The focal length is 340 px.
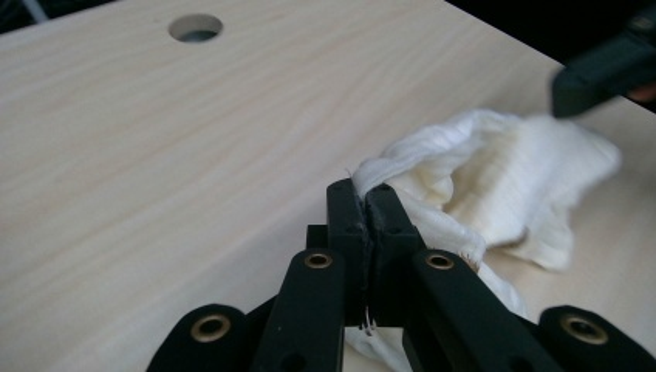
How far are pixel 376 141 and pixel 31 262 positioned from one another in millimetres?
226

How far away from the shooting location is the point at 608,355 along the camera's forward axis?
51 millimetres

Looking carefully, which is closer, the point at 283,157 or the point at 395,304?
the point at 395,304

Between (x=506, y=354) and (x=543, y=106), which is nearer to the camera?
(x=506, y=354)

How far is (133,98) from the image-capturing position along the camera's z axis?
0.260 meters

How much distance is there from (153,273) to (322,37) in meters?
0.255

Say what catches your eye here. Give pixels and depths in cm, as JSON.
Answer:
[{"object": "cloth", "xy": [503, 179], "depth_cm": 17.2}]

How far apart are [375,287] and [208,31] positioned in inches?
13.20

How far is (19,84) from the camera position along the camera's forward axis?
0.843 ft

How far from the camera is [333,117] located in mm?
266

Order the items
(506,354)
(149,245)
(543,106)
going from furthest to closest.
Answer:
(543,106) → (149,245) → (506,354)

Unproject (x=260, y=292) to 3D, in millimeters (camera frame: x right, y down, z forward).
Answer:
(-38, 59, 187)

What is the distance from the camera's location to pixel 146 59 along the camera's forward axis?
0.286 meters

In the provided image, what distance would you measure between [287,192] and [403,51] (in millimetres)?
194

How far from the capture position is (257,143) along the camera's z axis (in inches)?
9.65

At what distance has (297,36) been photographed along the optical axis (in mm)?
324

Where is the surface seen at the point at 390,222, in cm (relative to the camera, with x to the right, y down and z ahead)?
(1.5, 0.9, 8.3)

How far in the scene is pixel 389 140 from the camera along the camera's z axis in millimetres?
256
